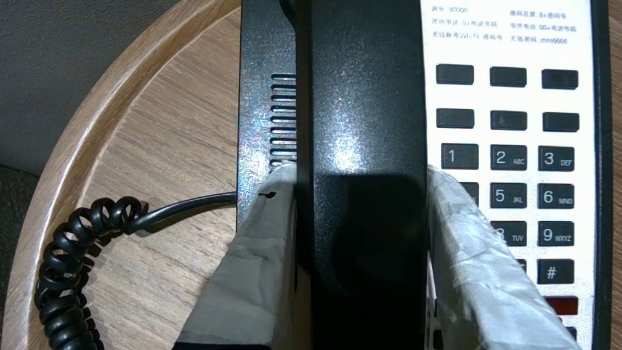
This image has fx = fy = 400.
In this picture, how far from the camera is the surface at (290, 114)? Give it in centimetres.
15.2

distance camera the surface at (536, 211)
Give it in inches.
6.1

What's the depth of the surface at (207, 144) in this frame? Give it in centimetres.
19.8

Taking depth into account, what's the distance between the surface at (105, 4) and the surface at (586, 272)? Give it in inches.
14.9

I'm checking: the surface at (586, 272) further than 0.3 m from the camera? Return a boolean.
false

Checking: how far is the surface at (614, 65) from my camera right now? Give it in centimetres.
21.4

